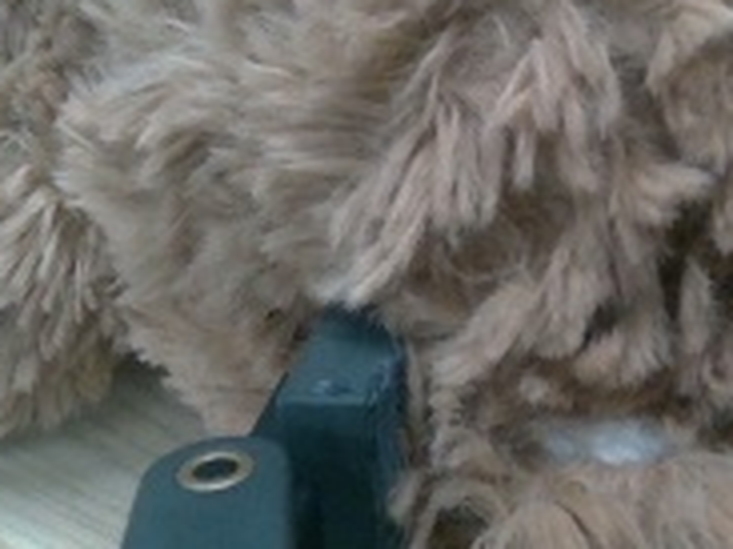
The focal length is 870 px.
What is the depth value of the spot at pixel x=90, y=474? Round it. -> Roughly 7 inches.
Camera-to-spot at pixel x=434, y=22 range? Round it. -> Roughly 3 inches.
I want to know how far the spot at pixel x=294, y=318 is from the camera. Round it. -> Roughly 3 inches.
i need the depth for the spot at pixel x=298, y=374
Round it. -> Roughly 3 inches.
